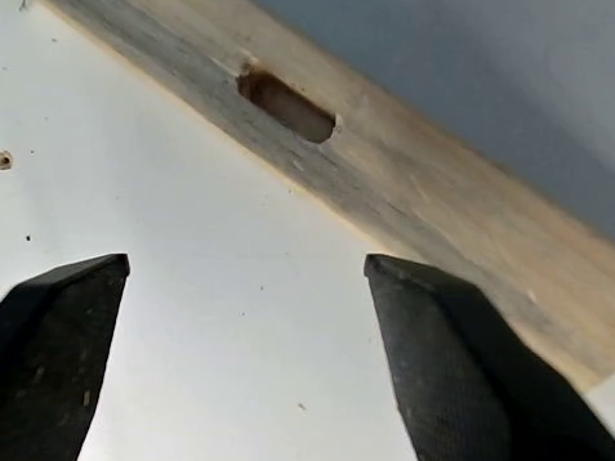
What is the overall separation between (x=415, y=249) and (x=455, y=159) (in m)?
0.028

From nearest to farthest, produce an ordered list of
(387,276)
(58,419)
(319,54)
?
(58,419), (387,276), (319,54)

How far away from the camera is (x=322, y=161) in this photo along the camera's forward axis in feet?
0.392

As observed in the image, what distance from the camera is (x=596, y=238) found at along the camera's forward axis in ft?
0.378

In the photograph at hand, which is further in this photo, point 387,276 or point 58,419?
point 387,276

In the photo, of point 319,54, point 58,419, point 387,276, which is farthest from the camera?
point 319,54

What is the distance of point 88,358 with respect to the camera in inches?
2.91

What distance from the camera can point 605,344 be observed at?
0.115 meters

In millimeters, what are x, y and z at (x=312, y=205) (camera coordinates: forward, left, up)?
(125, -1, 8)

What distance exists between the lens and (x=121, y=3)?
12.3 centimetres

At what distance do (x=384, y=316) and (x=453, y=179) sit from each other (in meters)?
0.047

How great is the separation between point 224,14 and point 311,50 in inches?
1.16

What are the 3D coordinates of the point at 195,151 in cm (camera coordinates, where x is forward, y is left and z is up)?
(12.6, 3.7, 2.6)

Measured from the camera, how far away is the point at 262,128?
0.121 metres

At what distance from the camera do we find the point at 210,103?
122 mm

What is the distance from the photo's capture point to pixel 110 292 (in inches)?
3.40

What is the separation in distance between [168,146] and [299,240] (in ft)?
0.178

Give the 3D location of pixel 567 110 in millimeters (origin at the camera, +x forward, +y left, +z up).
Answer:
(120, -72, 33)

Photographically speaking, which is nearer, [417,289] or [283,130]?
[417,289]

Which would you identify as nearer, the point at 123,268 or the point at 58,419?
the point at 58,419

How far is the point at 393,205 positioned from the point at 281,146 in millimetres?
38

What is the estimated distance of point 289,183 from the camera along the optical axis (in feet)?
0.397

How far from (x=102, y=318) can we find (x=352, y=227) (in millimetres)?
72
